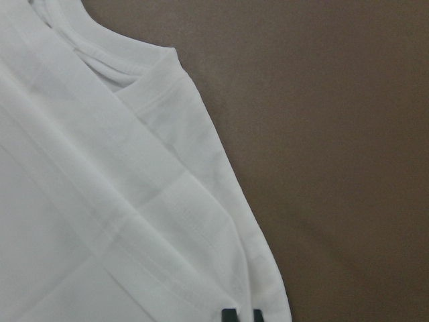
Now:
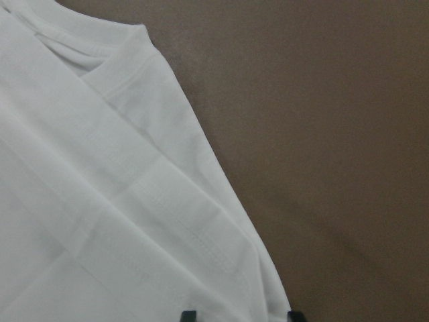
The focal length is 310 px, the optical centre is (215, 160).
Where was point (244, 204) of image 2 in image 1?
[258, 219]
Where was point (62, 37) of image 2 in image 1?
[99, 54]
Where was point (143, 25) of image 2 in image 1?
[173, 48]
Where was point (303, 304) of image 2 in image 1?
[307, 313]
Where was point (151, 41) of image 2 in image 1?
[180, 64]
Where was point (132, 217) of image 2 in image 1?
[157, 224]
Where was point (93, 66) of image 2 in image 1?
[126, 83]
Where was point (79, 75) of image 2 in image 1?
[113, 91]
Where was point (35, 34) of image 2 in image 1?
[74, 50]
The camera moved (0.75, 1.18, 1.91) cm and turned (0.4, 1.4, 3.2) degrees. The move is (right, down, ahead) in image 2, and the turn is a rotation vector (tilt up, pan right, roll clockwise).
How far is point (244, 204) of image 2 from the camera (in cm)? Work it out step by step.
Match in image 1: (258, 219)
Lens distortion: small
With the camera's turn undone = (258, 219) rotated by (-0.4, -1.4, -3.2) degrees = (254, 219)
Shift in y = 219 - 204 = 15 px
Pixels from centre = 219 - 160 = 59 px
Depth = (focal length * move down - pixels from centre * move ahead) / shift = (310 * 1.18 - 59 * 1.91) / 15 = (365.8 - 112.69) / 15 = 253.11 / 15 = 16.9 cm
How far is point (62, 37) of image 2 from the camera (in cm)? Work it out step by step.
Match in image 1: (99, 54)
Lens distortion: small
With the camera's turn undone = (99, 54) rotated by (-0.4, -1.4, -3.2) degrees = (85, 62)
Shift in y = 62 - 37 = 25 px
Pixels from centre = 62 - 160 = -98 px
Depth = (focal length * move down - pixels from centre * move ahead) / shift = (310 * 1.18 - (-98) * 1.91) / 25 = (365.8 - (-187.18)) / 25 = 552.98 / 25 = 22.1 cm
